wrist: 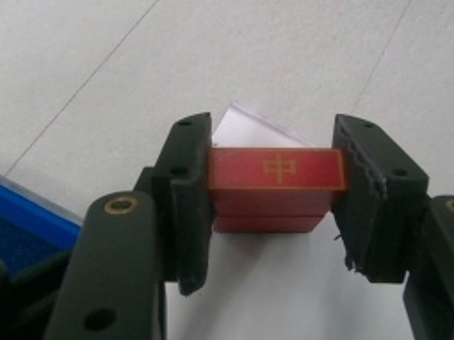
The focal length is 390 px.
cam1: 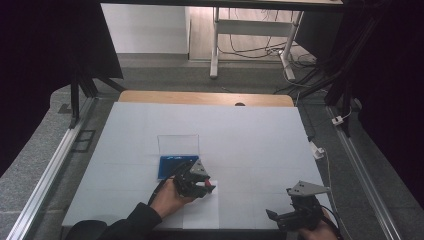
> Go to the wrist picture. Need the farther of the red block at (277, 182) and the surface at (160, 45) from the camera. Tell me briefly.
The more distant is the surface at (160, 45).
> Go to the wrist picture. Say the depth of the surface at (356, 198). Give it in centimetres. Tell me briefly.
9.4 cm.
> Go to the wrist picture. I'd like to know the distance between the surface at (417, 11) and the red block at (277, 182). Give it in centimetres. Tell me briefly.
Somewhere around 12.1 cm.
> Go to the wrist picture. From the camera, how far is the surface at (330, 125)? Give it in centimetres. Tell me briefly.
Roughly 14.3 cm from the viewpoint.
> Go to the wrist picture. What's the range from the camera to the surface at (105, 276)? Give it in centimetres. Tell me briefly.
Approximately 6.0 cm.
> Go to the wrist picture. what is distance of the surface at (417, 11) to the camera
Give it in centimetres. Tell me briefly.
16.7 cm or so.
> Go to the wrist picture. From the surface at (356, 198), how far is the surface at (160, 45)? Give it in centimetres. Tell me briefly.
Around 10.1 cm, point to point.
